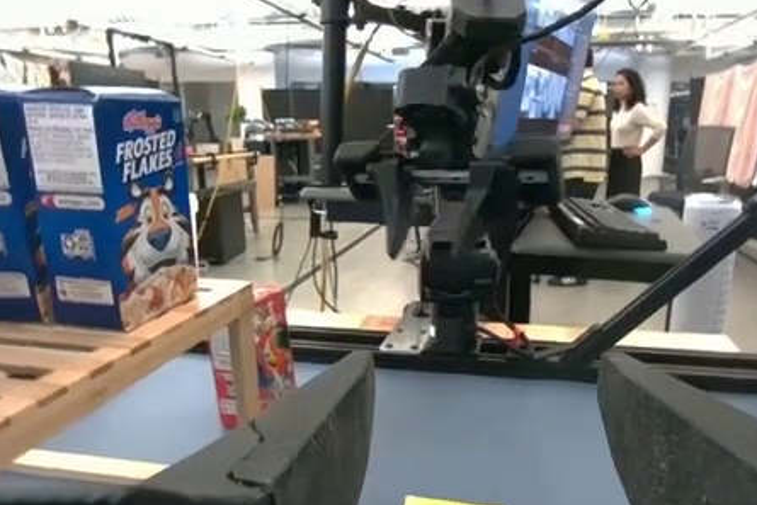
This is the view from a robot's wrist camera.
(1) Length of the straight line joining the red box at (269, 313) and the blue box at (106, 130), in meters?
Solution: 0.276 meters
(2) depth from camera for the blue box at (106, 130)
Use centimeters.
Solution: It's roughly 26.7 centimeters from the lens.
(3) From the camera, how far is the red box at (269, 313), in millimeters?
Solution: Roughly 522 millimeters from the viewpoint.
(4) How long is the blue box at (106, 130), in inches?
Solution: Roughly 4.8 inches at its longest.
